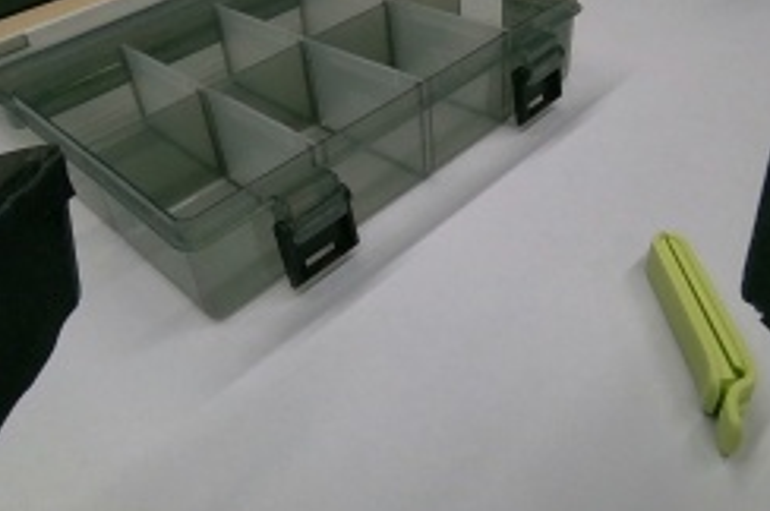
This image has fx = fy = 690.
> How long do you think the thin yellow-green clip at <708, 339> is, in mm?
approximately 55 millimetres
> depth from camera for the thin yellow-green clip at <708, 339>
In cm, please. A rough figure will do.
approximately 17 centimetres
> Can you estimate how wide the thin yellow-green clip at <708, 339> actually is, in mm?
approximately 13 millimetres
